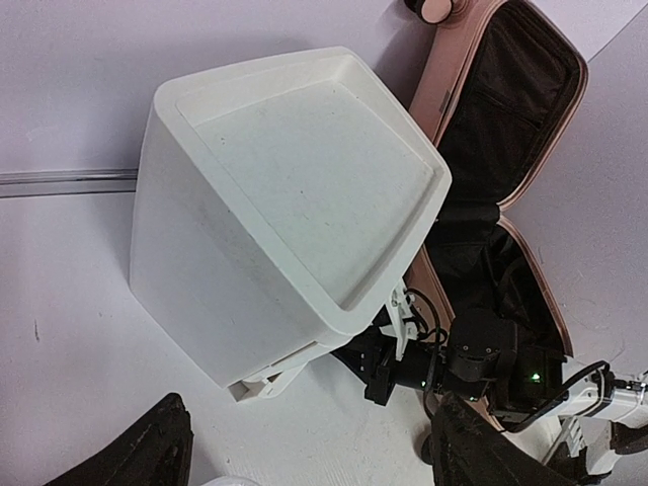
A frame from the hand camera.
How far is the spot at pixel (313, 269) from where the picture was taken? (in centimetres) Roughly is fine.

About 22 centimetres.

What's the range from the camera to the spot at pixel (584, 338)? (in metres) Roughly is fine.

About 0.65 metres.

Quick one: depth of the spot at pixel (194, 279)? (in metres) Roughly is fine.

About 0.24 metres.

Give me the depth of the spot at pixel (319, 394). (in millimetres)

About 423 millimetres.

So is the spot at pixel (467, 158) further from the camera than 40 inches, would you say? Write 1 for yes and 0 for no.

0

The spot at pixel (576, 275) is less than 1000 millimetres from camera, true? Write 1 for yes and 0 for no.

1

